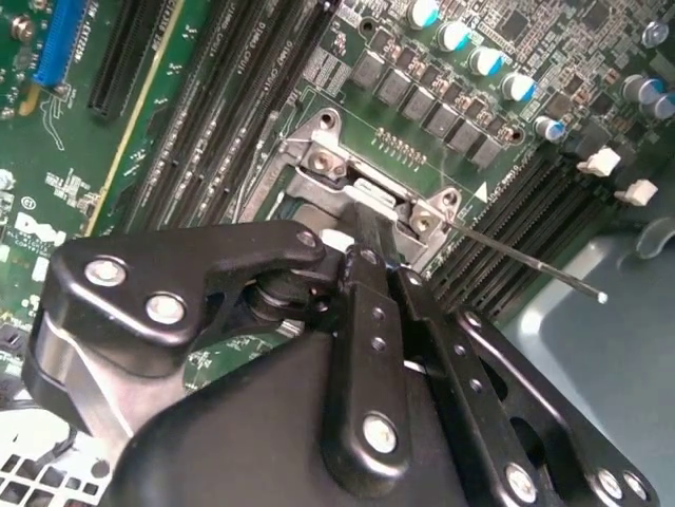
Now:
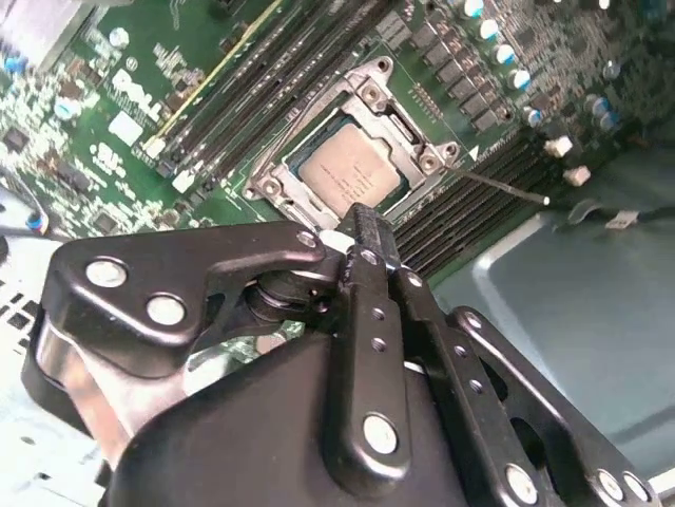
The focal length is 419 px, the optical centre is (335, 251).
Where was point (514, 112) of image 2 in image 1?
[523, 128]
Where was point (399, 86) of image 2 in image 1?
[356, 138]
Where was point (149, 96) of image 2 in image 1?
[62, 233]
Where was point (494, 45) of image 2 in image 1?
[470, 51]
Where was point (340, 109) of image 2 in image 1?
[285, 193]
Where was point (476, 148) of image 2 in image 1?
[483, 187]
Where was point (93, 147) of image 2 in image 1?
[25, 301]
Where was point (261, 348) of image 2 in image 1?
hidden
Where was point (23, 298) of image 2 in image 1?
[18, 461]
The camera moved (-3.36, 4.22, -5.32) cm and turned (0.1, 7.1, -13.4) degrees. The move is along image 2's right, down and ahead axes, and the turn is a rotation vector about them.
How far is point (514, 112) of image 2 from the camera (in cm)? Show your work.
In image 1: (523, 128)
Lens distortion: small
Corrected for the turn = (523, 128) rotated by (-0.1, -7.1, 13.4) degrees = (486, 174)
Parallax in y = 174 - 112 = 62 px
Pixels from centre = 174 - 251 = -77 px
Depth = (focal length × move down - pixels from centre × move ahead) / parallax = (419 × 4.22 - (-77) × (-5.32)) / 62 = (1768.18 - 409.64) / 62 = 1358.54 / 62 = 21.9 cm
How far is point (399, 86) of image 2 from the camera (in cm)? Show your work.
In image 1: (356, 138)
Lens distortion: small
Corrected for the turn = (356, 138) rotated by (-0.1, -7.1, 13.4) degrees = (330, 141)
Parallax in x = 330 - 399 = -69 px
Pixels from centre = 330 - 335 = -5 px
Depth = (focal length × move right - pixels from centre × move ahead) / parallax = (419 × (-3.36) - (-5) × (-5.32)) / (-69) = (-1407.84 - 26.6) / (-69) = -1434.44 / (-69) = 20.8 cm
